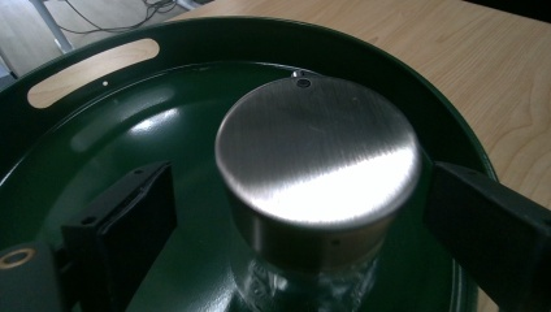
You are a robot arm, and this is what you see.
How far is the spot at [108, 196] from where the picture was taken? Roughly is fine.

71 mm

Which of the spot at [76, 180] and the spot at [393, 252] is at the greater distance from the camera?

the spot at [76, 180]

Give the depth of the spot at [411, 274] relative to the camera. Roughly is fine.

149 mm

Under 370 mm from the camera, the spot at [254, 52]?

yes

